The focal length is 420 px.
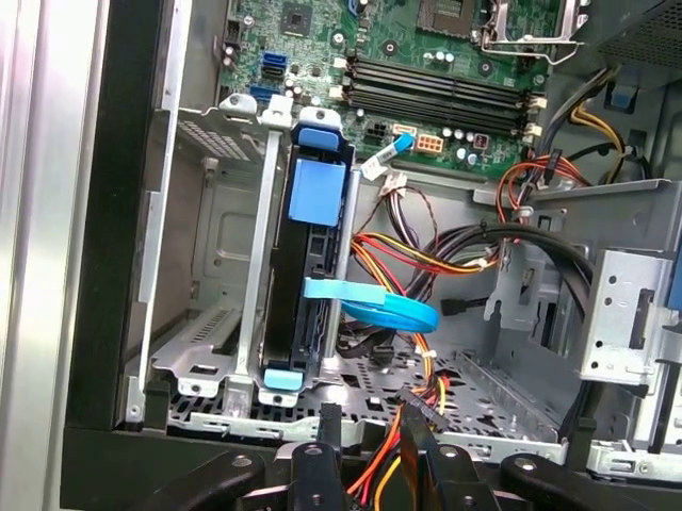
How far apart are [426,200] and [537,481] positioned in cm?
25.7

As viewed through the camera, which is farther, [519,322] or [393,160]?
[393,160]

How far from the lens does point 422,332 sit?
0.712 feet

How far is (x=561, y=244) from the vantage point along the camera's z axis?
250 millimetres

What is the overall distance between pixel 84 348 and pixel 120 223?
0.05 m

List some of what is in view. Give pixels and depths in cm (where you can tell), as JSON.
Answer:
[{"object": "disk", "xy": [318, 193], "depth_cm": 17.9}, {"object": "blue ribbon cable", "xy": [373, 303]}]

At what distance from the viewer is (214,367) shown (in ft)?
0.66

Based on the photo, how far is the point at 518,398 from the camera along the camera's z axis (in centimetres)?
24.2

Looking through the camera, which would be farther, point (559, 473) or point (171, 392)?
point (171, 392)

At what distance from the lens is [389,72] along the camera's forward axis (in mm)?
309

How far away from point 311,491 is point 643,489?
181 mm

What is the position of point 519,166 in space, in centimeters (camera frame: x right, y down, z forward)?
(13.0, -6.9, 30.6)

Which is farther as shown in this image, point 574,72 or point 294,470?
point 574,72

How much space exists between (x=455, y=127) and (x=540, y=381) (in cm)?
19.1

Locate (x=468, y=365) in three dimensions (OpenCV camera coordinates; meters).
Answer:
(0.094, 0.077, 0.311)

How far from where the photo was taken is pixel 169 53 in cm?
16.0

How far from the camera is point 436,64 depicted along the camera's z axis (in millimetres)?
316

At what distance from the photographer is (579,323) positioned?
9.62 inches
